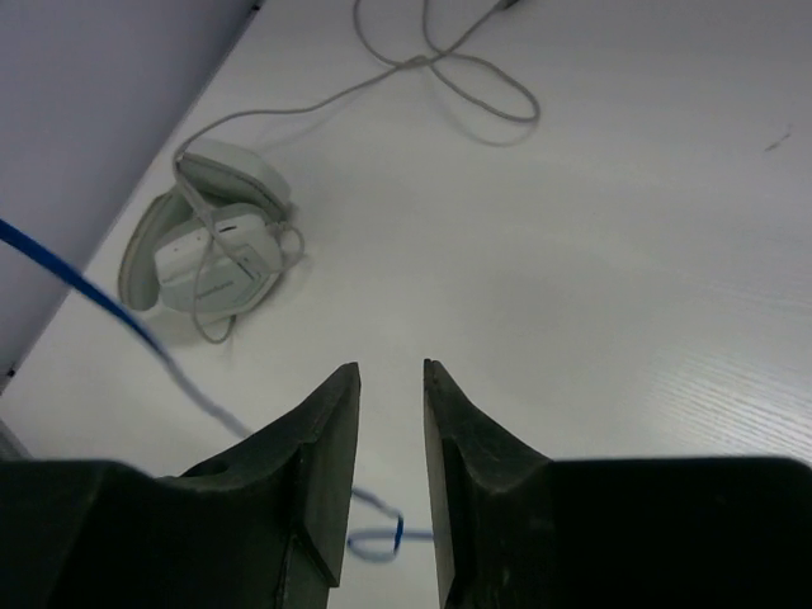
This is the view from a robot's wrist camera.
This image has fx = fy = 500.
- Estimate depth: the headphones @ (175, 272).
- ~15.9 inches.
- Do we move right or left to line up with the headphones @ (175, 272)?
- Left.
